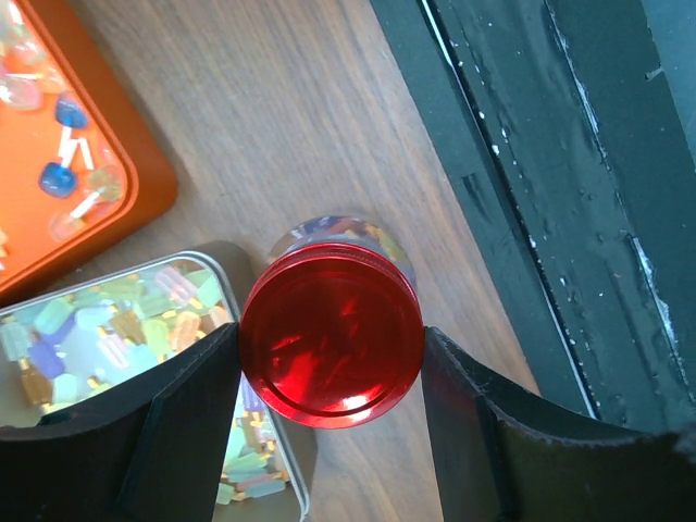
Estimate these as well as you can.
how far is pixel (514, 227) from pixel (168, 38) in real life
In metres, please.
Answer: Taking depth into account, pixel (168, 38) and pixel (514, 227) are 0.256 m apart.
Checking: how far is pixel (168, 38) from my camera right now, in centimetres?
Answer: Pixel (168, 38) lies at roughly 26.6 cm from the camera.
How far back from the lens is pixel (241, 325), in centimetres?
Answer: Along the camera's viewing axis, pixel (241, 325) is 13.5 cm out.
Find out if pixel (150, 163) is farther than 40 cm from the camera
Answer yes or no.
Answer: No
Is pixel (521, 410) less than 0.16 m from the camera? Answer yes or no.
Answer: Yes
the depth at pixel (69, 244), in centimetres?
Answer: From the lens, pixel (69, 244) is about 23.3 cm away.
